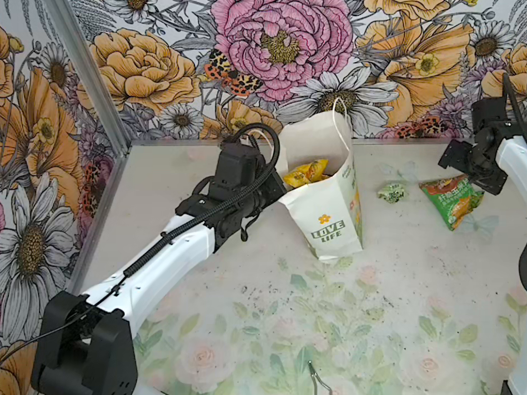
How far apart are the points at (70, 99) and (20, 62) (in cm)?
18.1
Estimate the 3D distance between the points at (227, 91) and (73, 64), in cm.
37.2
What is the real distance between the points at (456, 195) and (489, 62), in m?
0.353
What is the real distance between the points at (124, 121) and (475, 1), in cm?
97.7
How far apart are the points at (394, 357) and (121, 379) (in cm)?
56.5
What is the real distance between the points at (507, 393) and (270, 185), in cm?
52.5
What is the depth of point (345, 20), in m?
0.989
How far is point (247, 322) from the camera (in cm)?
89.6
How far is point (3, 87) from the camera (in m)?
0.787
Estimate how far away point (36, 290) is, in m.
0.880
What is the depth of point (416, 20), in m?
0.990
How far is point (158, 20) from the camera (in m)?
0.987
